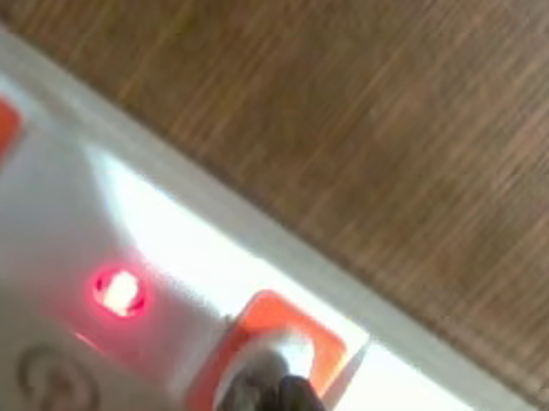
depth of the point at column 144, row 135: 4.4 inches
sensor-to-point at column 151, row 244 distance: 3.9 inches
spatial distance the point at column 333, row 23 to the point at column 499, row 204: 1.6 inches
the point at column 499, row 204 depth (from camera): 4.6 inches
